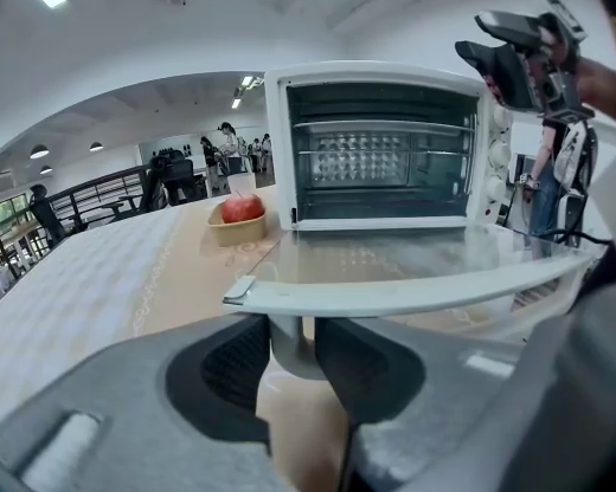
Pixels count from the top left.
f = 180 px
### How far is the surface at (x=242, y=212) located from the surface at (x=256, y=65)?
298.1 cm

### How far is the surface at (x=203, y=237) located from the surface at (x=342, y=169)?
40.2 cm

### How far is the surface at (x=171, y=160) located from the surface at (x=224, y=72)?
148.1 cm

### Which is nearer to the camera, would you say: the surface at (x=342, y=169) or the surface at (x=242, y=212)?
the surface at (x=242, y=212)

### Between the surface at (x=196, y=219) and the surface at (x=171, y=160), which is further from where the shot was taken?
the surface at (x=171, y=160)

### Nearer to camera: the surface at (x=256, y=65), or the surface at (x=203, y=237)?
the surface at (x=203, y=237)

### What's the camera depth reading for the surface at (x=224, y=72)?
163.3 cm

